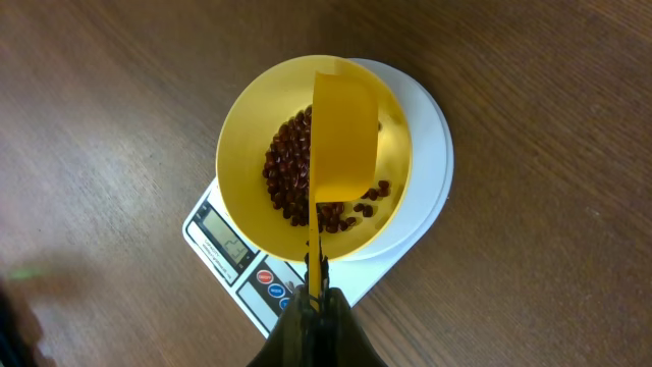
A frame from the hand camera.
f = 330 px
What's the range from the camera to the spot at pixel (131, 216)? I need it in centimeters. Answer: 33.6
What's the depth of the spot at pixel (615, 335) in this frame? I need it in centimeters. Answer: 20.8
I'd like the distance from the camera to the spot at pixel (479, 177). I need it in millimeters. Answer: 239
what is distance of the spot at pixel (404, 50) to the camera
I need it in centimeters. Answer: 26.3
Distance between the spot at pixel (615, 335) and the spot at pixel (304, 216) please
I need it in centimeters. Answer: 21.3
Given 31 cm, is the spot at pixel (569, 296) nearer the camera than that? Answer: Yes.
